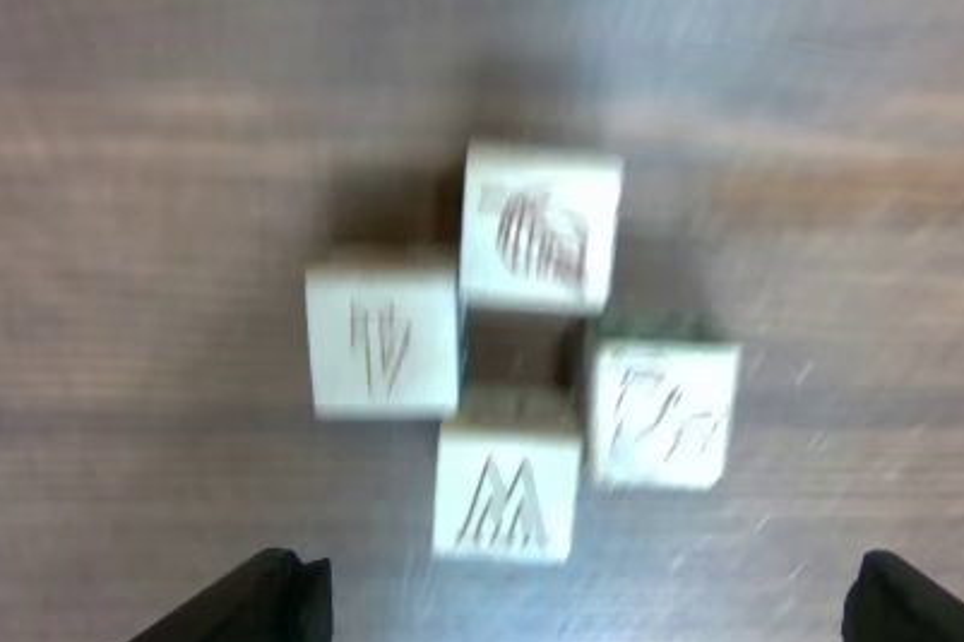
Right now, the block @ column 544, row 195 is 79 millimeters from the gripper tips.
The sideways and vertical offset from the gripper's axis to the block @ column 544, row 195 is 2 millimeters to the left and 28 millimeters up.
